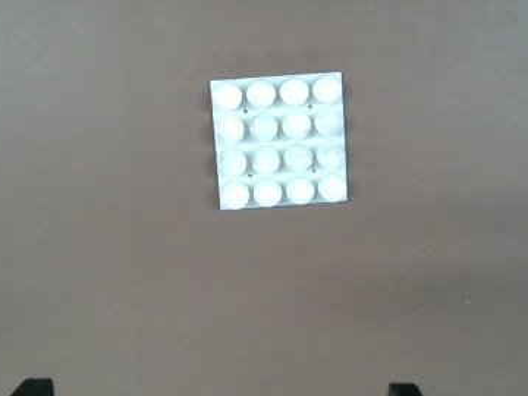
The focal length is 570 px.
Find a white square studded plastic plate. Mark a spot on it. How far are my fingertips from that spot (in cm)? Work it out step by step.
Where the fingertips would meet: pixel (225, 395), depth ≈ 16.4 cm
White square studded plastic plate: pixel (277, 123), depth ≈ 55.4 cm
Ahead = object depth − fingertip depth = 55.4 − 16.4 = 39.0 cm
Right of the fingertips ≈ 2.5 cm
Down from the fingertips ≈ -12.3 cm
Total distance = √(ahead² + right² + down²) = √(39.0² + 2.5² + (-12.3)²) = 41.0 cm
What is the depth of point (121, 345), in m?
0.586
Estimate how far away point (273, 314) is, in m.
0.586
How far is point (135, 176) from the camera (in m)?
0.561
